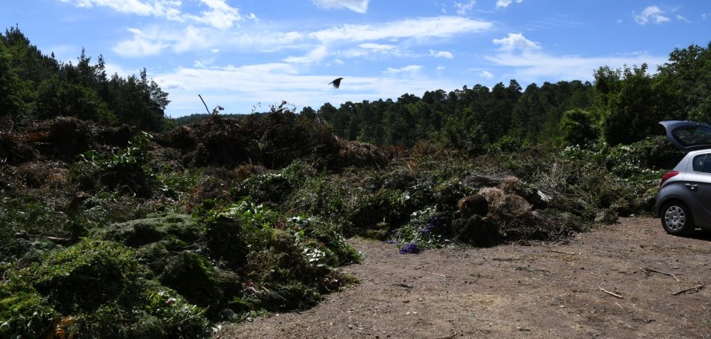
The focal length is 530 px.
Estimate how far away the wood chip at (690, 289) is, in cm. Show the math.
Opposite edges: (671, 294), (705, 286)
Real span ≈ 39.0 cm
Apparent span = √((705 − 671)² + (294 − 286)²) = 35 px
Distance from the camera = focal length × real span / apparent span = 530 × 39.0 / 35 = 590.6 cm
